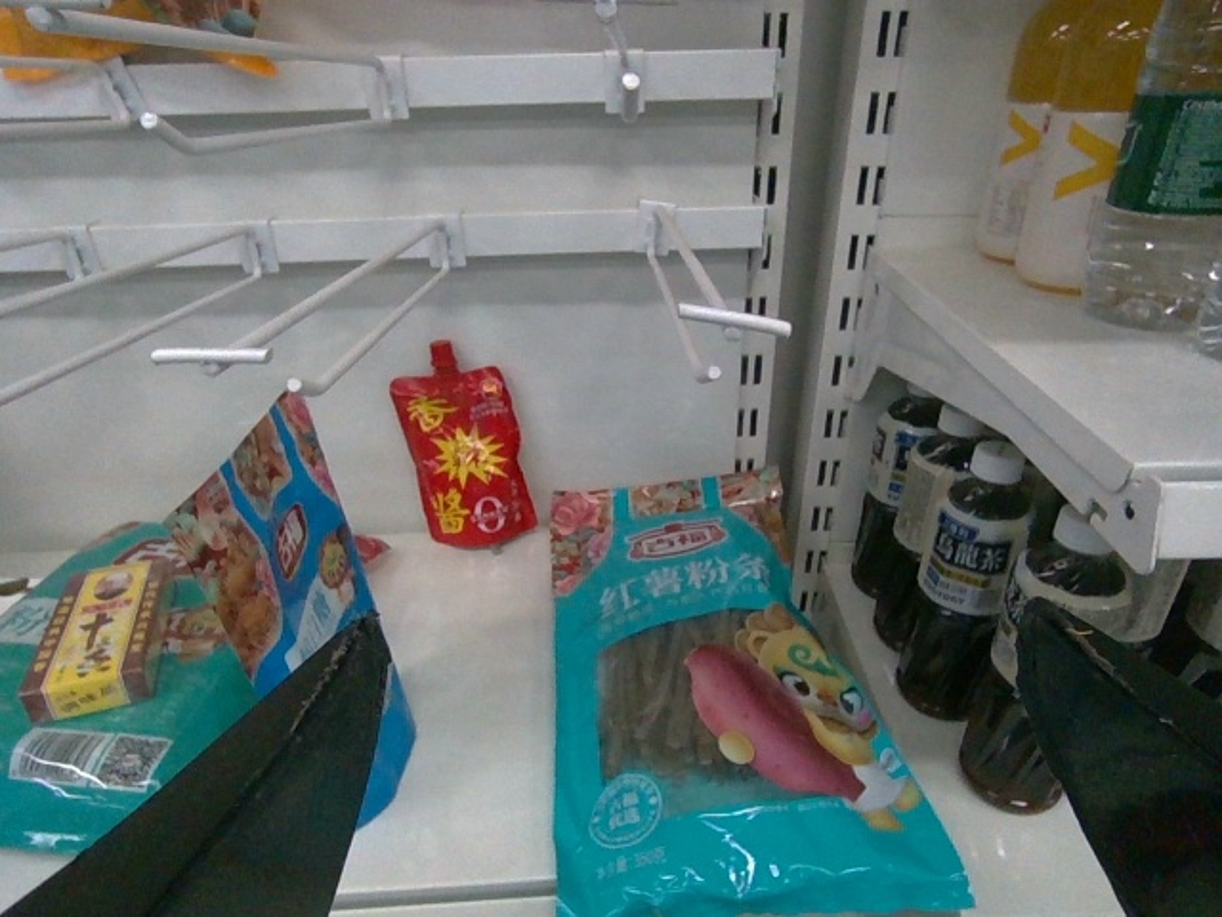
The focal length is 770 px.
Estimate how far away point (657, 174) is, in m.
0.555
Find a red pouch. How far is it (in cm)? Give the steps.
Position in the image: (455, 415)
Opposite edges: (435, 343), (493, 545)
Apparent size = √((493 − 435)² + (545 − 343)²) = 210 px
Actual size ≈ 17.8 cm
Distance = focal length × actual size / apparent size = 770 × 17.8 / 210 = 65.3 cm
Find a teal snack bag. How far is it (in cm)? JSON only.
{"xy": [736, 782], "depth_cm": 40.6}
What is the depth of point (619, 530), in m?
0.642
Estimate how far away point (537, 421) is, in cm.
65.3
